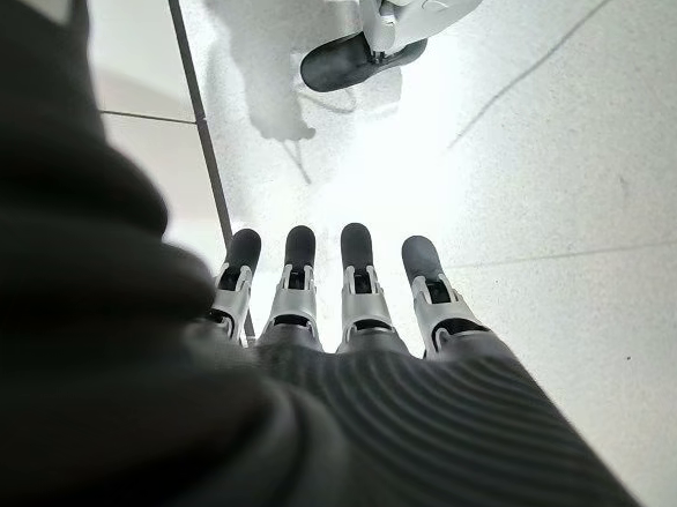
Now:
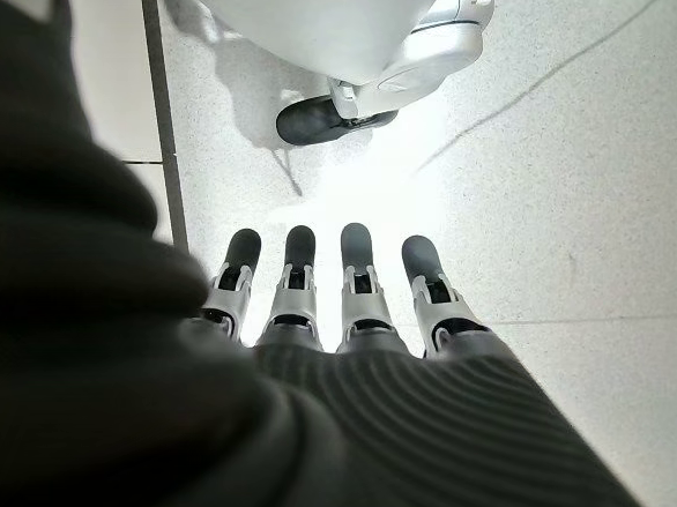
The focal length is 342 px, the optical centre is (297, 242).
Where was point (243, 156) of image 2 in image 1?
[271, 112]
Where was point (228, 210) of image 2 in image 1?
[262, 169]
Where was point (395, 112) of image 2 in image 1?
[425, 42]
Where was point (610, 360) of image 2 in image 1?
[670, 287]
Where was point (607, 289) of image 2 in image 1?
[663, 211]
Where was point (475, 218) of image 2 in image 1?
[516, 149]
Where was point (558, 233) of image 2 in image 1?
[607, 156]
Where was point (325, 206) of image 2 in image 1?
[357, 153]
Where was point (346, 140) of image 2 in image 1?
[374, 82]
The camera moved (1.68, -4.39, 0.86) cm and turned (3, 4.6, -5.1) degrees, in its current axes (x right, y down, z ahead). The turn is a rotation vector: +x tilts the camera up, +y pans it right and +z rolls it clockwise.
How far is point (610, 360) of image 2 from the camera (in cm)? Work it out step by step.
Match in image 1: (670, 287)
Lens distortion: too large to triangulate
Estimated depth ≈ 52.9 cm
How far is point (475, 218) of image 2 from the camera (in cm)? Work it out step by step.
Match in image 1: (516, 149)
Lens distortion: small
Without the rotation = (516, 149) rotated by (-3, -4.6, 5.1) degrees = (483, 189)
Parallax in y = 189 - 218 = -29 px
Pixels from centre = 189 - 242 = -53 px
Depth = (focal length × move down - pixels from centre × move ahead) / parallax = (342 × (-4.39) - (-53) × 0.86) / (-29) = (-1501.38 - (-45.58)) / (-29) = -1455.8 / (-29) = 50.2 cm
